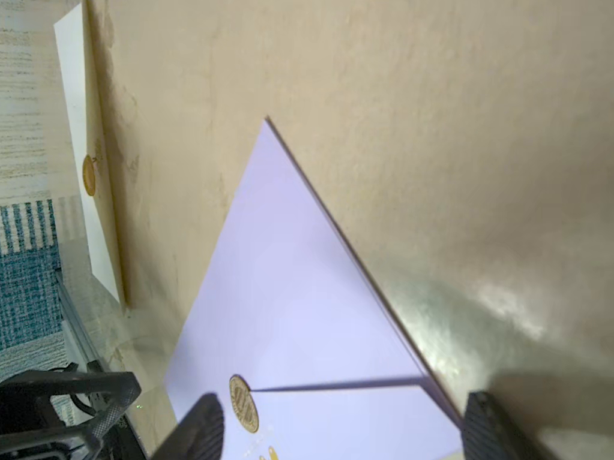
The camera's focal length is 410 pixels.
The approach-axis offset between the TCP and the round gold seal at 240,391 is 2.8 inches.
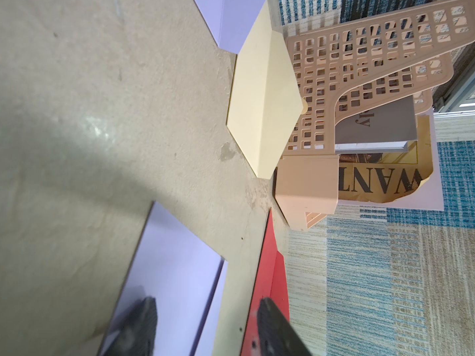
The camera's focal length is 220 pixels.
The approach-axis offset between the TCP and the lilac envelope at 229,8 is 5.2 inches.
